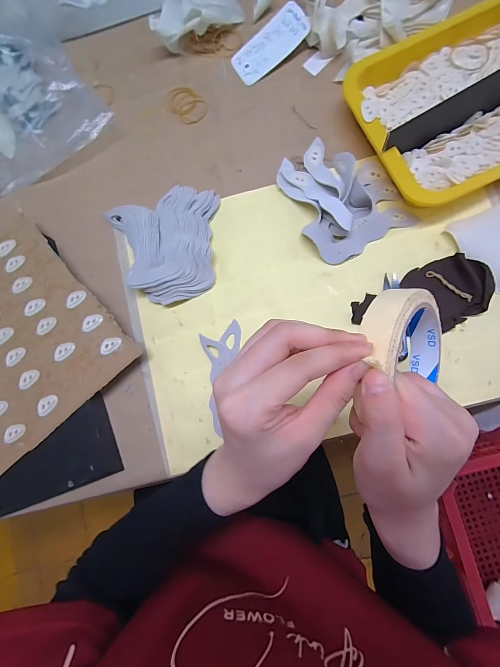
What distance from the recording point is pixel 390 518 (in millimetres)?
188

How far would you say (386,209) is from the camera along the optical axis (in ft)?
1.158

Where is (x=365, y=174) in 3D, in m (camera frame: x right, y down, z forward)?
(0.140, -0.194, 0.358)

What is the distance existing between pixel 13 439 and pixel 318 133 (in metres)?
0.517

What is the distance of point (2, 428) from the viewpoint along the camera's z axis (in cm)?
33.1

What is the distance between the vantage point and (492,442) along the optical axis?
0.609m

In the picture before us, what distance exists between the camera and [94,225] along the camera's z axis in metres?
0.391

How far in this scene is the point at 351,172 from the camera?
1.133 ft

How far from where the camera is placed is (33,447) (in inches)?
12.97

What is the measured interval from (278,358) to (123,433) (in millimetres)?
272

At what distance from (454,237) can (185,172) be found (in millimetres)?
340

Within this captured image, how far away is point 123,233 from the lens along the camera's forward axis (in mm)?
382

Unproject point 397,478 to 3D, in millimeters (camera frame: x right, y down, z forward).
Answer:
(80, 79, 159)

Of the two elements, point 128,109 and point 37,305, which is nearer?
point 37,305

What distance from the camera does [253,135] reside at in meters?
0.385

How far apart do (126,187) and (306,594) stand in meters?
0.503

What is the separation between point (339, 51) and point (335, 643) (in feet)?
2.036

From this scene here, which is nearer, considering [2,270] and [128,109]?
[2,270]

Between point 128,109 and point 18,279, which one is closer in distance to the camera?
point 18,279

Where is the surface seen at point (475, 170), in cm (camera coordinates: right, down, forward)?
(25.2, -18.2, 32.8)

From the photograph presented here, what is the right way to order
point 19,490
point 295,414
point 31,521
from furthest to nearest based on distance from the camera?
point 31,521
point 19,490
point 295,414

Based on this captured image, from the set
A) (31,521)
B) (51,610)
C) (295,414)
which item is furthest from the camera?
(31,521)

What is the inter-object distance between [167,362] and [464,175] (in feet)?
1.322
